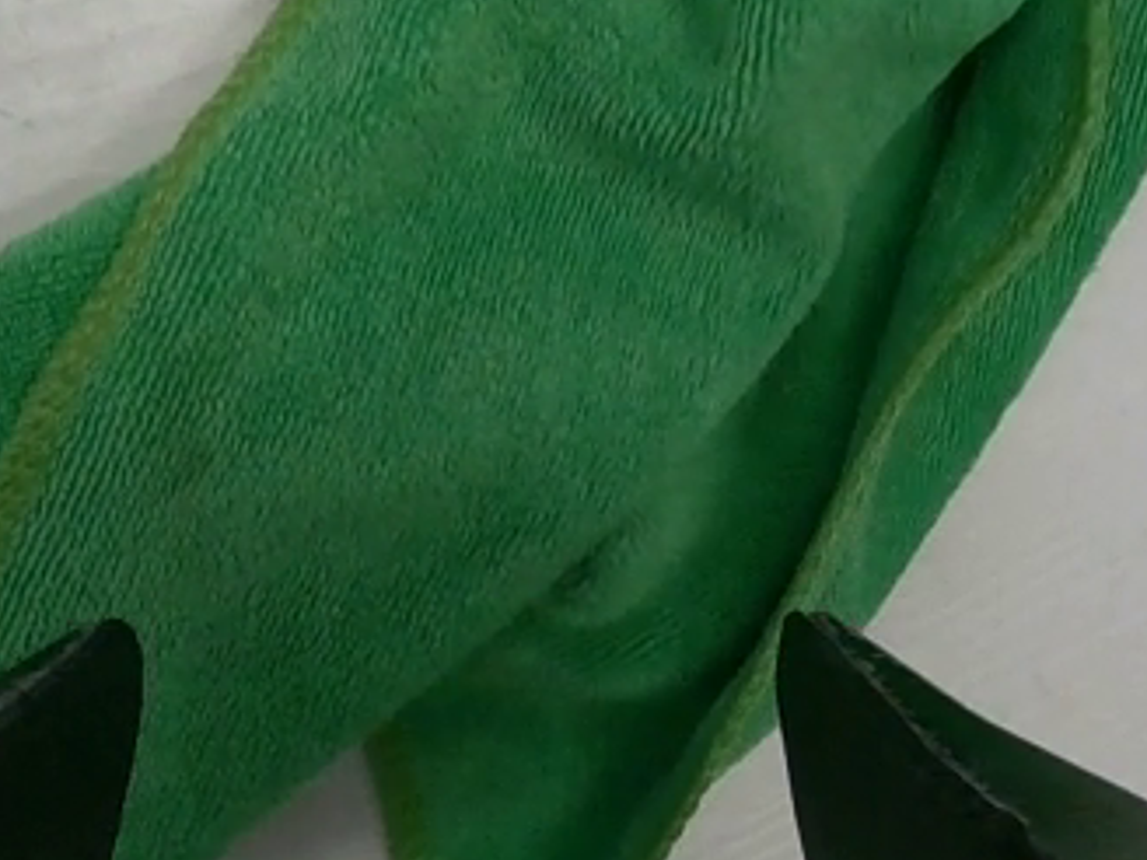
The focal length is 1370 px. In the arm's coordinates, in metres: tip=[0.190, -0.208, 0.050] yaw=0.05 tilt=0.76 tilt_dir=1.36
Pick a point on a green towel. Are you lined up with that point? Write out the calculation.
Green towel: pixel (690, 194)
Going straight down, the gripper lands at: (421, 585)
Gap right in the image ≈ 0.033 m
Gap up in the image ≈ 0.048 m
Image right, in the arm's axes = (cos(yaw), sin(yaw)) = (cos(0.05), sin(0.05)) = (0.999, 0.050)
Image up, in the arm's axes = (-sin(yaw), cos(yaw)) = (-0.050, 0.999)
Move = gap right · image right + gap up · image up = 0.033 · (0.999, 0.050) + 0.048 · (-0.050, 0.999) = (0.031, 0.050) m
Target = tip + move = (0.190, -0.208) + (0.031, 0.050) = (0.221, -0.158) m
Distance to move = √(0.031² + 0.050²) = 0.059 m
Lined up (within 0.02 m)? 0.059 ≥ 0.02, so no
